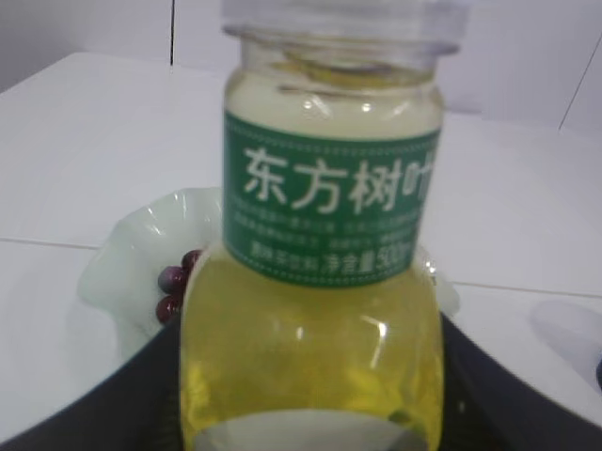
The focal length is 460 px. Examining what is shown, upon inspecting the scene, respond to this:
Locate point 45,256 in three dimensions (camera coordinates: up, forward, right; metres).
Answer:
(-0.034, 0.339, -0.186)

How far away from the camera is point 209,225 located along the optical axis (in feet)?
1.128

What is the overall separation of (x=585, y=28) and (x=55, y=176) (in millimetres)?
941

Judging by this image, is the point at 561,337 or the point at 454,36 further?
the point at 454,36

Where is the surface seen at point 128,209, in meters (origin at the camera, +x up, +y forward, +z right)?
(0.001, 0.411, -0.153)

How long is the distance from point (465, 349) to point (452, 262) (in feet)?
1.138

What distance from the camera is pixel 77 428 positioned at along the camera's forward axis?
2.59 inches

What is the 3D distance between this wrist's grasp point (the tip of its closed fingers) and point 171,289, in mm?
183

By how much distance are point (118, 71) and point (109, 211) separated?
1.541 ft

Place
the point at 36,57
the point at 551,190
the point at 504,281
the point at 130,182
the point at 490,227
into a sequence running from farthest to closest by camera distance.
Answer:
1. the point at 36,57
2. the point at 551,190
3. the point at 490,227
4. the point at 130,182
5. the point at 504,281

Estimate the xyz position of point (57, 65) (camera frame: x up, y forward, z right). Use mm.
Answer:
(237, 762, -397)

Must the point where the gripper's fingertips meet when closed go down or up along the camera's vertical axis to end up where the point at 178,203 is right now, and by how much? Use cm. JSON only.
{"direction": "up", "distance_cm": 4.0}

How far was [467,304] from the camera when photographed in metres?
0.369

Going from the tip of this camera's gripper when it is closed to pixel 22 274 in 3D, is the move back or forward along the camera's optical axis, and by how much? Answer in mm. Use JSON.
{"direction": "forward", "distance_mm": 199}

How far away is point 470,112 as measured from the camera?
0.951m

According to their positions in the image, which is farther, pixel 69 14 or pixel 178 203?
pixel 69 14

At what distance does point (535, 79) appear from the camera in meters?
0.927

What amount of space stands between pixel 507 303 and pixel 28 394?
339mm

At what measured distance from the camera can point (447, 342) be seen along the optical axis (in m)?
0.094

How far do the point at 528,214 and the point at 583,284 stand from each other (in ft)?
0.444

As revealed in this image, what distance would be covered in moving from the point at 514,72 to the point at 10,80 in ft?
3.156

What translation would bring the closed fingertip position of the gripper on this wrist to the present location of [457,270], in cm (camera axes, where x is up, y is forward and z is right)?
(-1.8, 29.1, 13.6)

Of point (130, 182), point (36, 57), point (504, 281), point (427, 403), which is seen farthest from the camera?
point (36, 57)

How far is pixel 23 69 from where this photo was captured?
0.866 m

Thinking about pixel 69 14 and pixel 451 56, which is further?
pixel 451 56

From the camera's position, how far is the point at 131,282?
27.9 cm

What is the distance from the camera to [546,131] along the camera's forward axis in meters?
0.908
